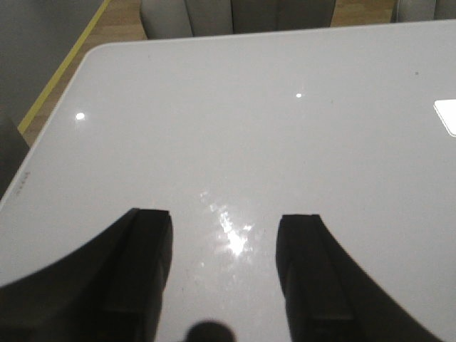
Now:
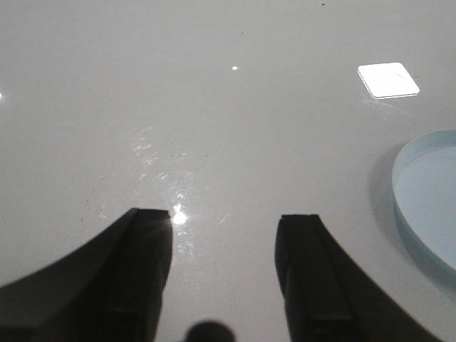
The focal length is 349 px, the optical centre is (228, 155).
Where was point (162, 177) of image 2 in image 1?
[255, 256]
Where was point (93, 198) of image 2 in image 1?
[192, 272]
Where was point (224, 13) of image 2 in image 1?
[313, 78]
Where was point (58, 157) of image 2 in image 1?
hidden
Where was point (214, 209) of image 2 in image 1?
hidden
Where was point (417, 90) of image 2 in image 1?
out of view
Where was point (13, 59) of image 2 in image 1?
[121, 120]
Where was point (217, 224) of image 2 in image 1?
hidden
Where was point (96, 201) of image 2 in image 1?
[195, 276]
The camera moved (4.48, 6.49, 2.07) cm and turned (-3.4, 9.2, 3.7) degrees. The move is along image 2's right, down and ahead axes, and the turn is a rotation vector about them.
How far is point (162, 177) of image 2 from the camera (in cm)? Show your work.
In image 1: (255, 256)
Lens distortion: small
Without the rotation = (255, 256) rotated by (3.4, -9.2, -3.7) degrees = (205, 234)
Disparity in y = 234 - 177 = 57 px
Pixels from centre = 234 - 155 = 79 px
Depth = (focal length * move down - pixels from centre * move ahead) / disparity = (349 * 6.49 - 79 * 2.07) / 57 = (2265.01 - 163.53) / 57 = 2101.48 / 57 = 36.9 cm
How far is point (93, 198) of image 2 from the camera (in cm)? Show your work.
In image 1: (192, 272)
Lens distortion: small
Without the rotation = (192, 272) rotated by (3.4, -9.2, -3.7) degrees = (142, 256)
Disparity in y = 256 - 198 = 58 px
Pixels from centre = 256 - 155 = 101 px
Depth = (focal length * move down - pixels from centre * move ahead) / disparity = (349 * 6.49 - 101 * 2.07) / 58 = (2265.01 - 209.07) / 58 = 2055.94 / 58 = 35.4 cm
